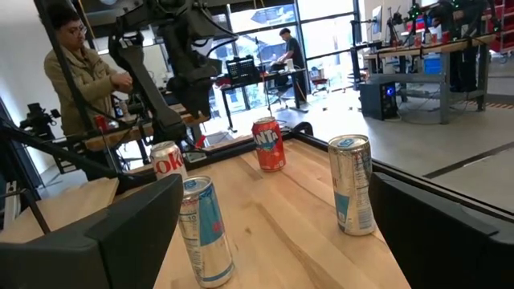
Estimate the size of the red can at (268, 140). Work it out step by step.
Actual size ≈ 12.6 cm
Edge pixels: (263, 118), (275, 170)
Apparent size = √((275 - 263)² + (170 - 118)²) = 53 px
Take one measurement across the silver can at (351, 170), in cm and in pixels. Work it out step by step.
Actual size ≈ 13.8 cm
Edge pixels: (347, 134), (359, 234)
Apparent size = √((359 - 347)² + (234 - 134)²) = 101 px
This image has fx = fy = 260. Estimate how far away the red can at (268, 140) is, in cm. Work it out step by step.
Depth = focal length · actual size / apparent size = 260 · 12.6 / 53 = 61.8 cm
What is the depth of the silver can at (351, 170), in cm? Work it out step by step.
Depth = focal length · actual size / apparent size = 260 · 13.8 / 101 = 35.5 cm
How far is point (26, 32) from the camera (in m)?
3.048
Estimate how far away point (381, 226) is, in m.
0.096
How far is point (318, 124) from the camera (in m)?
3.696
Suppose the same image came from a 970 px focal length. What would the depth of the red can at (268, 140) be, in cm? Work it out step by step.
Depth = focal length · actual size / apparent size = 970 · 12.6 / 53 = 230.6 cm
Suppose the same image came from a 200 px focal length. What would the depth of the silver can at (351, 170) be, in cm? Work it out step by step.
Depth = focal length · actual size / apparent size = 200 · 13.8 / 101 = 27.3 cm
